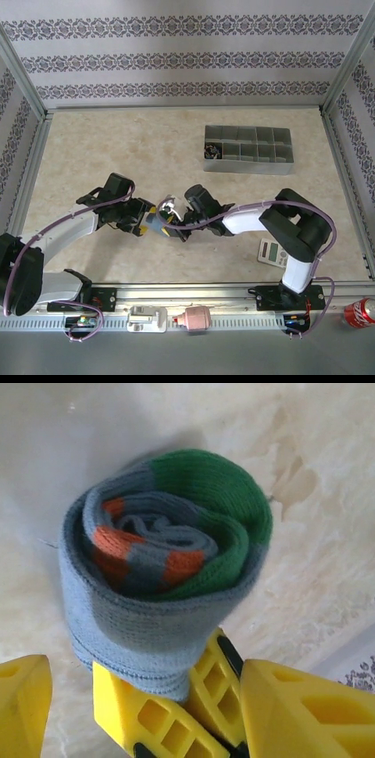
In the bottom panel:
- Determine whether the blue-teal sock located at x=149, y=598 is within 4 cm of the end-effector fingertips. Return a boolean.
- true
